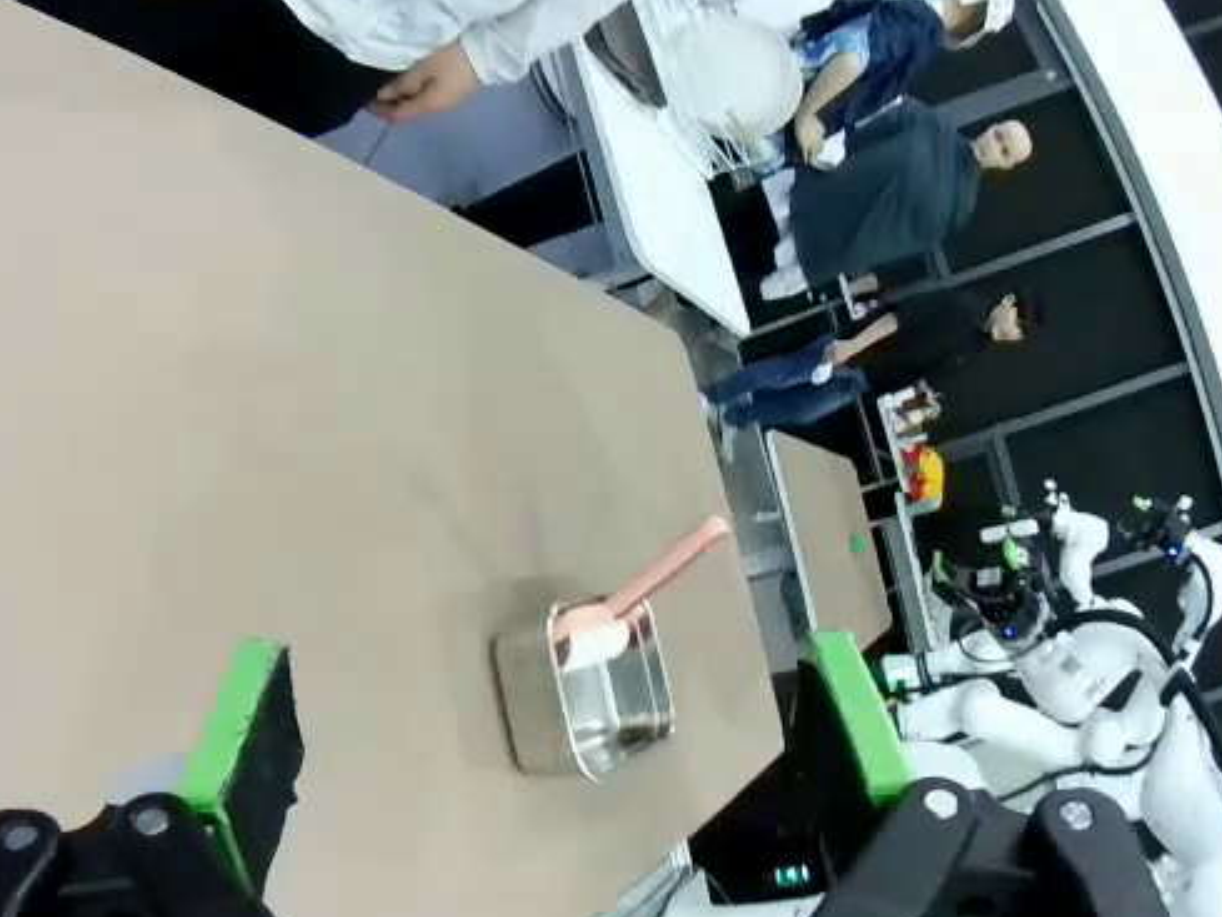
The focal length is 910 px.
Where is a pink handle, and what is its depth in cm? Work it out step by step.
Pixel: (713, 530)
Endpoints: (611, 612), (724, 521)
Size in the image = √((724 - 611)² + (612 - 521)²) = 145 px
True size ≈ 10.7 cm
Depth = focal length · true size / size in the image = 910 · 10.7 / 145 = 67.2 cm
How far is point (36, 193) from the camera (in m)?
0.395
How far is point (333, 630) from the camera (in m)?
0.490
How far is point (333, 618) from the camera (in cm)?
49.4
